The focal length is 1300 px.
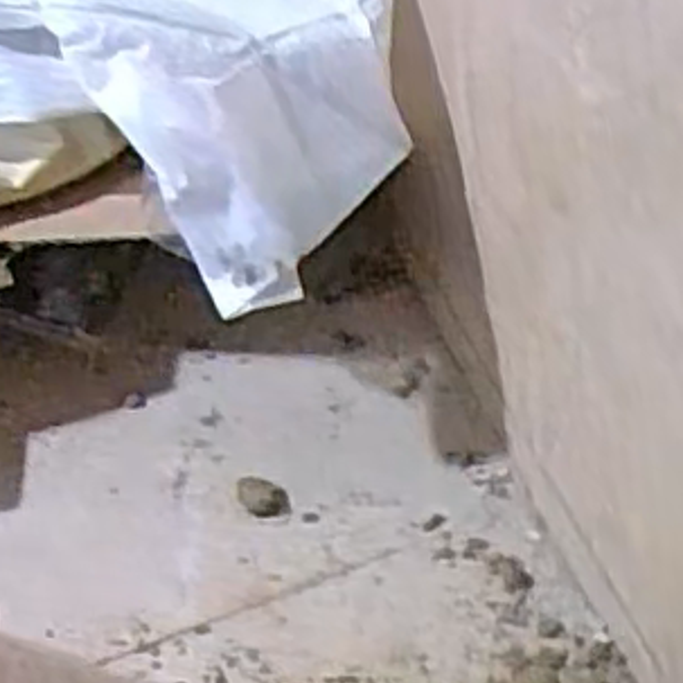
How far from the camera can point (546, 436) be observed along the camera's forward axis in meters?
0.795

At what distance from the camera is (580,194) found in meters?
0.702

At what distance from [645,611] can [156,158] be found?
40.2cm

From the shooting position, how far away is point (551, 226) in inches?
28.48

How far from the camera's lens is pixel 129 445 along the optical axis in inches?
35.43

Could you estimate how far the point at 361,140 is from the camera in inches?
31.35

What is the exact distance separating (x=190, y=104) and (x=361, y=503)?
11.38 inches

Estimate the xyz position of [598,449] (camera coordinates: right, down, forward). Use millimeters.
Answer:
(154, 65, 775)

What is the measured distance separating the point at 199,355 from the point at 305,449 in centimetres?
10.9

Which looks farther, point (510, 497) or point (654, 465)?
point (510, 497)

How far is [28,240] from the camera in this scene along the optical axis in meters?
0.858

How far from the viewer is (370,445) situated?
0.906 meters

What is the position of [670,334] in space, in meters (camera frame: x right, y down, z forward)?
(0.179, -0.004, 0.704)

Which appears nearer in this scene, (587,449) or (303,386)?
(587,449)

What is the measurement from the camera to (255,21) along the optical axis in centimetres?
81.3

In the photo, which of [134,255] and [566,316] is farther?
[134,255]

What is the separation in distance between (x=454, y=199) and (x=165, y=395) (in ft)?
0.809

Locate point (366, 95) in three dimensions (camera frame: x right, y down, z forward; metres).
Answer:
(0.015, -0.148, 0.795)

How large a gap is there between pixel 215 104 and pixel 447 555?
32.8 centimetres

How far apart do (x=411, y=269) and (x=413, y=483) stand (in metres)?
0.156

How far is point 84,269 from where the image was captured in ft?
3.038
